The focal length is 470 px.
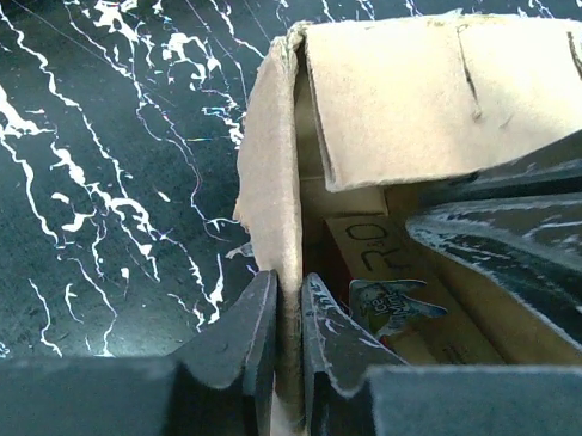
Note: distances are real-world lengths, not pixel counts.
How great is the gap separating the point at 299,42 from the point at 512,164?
70 mm

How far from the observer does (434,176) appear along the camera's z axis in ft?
0.44

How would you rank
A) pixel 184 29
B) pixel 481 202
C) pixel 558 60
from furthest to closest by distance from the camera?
pixel 184 29 → pixel 558 60 → pixel 481 202

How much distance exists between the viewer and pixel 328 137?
0.429 ft

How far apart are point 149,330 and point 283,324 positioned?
22.0 cm

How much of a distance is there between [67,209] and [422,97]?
0.879 feet

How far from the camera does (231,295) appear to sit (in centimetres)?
33.4

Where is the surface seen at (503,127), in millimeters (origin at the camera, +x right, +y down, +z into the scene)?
(64, -27, 139)

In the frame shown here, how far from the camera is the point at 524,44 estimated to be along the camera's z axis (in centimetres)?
14.6

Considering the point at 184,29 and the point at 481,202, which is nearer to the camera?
the point at 481,202

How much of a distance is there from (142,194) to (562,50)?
26.9 cm

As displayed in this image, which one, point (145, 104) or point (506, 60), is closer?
point (506, 60)

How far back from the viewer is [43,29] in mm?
334

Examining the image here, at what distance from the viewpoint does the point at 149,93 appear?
1.124 ft

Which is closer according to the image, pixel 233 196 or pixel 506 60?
pixel 506 60

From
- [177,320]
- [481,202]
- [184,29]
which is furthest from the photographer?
[184,29]

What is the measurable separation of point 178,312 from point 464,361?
200mm

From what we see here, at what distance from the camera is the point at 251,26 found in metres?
0.36

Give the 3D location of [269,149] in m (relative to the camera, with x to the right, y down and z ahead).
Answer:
(-0.007, -0.021, 0.142)

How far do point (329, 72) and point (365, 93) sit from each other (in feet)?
0.04

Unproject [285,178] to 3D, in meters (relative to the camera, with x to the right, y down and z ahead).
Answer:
(-0.002, -0.011, 0.134)

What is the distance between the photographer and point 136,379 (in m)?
0.03

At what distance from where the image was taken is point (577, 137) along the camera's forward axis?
0.10 metres
